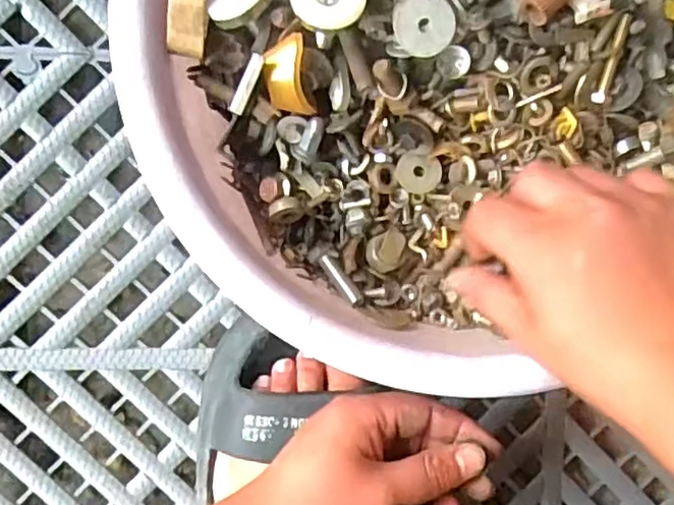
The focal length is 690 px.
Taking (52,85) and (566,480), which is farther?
(566,480)

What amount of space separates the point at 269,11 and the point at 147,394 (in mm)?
269

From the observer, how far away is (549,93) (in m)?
0.35

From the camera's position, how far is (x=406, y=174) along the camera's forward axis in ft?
1.24

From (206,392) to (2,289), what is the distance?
15.6 centimetres

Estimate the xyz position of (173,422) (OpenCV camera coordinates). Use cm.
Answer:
(-11.2, 11.6, 47.2)

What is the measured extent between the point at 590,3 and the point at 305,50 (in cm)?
13.8

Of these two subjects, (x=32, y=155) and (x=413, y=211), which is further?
(x=32, y=155)

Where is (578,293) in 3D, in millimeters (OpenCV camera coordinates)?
(100, 17, 284)

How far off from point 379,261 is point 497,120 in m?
0.10

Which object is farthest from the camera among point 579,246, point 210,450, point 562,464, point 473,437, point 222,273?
point 562,464

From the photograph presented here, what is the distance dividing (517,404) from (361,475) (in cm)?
18.8

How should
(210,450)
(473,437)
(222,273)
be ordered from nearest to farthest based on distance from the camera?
1. (222,273)
2. (473,437)
3. (210,450)

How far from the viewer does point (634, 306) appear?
27.9 cm

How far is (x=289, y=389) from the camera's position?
1.424 feet

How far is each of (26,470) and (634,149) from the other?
43.3 centimetres

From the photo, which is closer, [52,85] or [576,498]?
[52,85]

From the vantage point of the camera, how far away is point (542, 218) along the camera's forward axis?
300mm

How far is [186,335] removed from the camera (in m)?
0.47

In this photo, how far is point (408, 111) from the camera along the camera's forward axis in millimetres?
353

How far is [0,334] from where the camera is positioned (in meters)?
0.45

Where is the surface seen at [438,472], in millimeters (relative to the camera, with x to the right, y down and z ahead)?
(52, 113, 354)

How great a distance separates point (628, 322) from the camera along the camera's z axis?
27.9 cm
